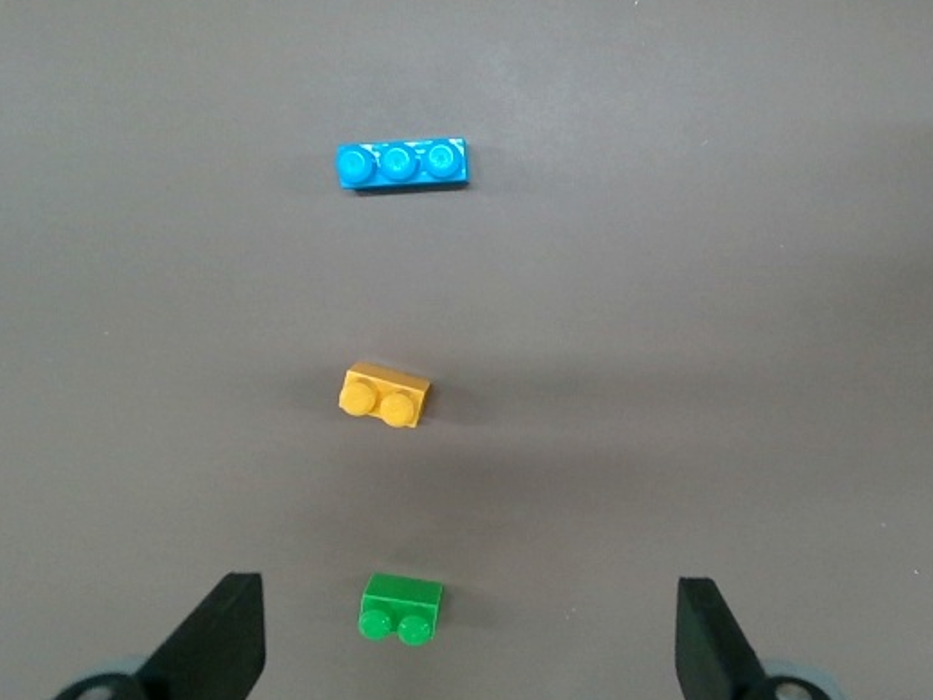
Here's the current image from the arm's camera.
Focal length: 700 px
In the camera's frame, moving the blue brick at 414,165 to where the green brick at 401,607 is takes 2.0 cm to the left, 34.5 cm down and 6.3 cm forward.
In image terms, the vertical direction the blue brick at 414,165 must move to reach the yellow block at 381,392 is down.
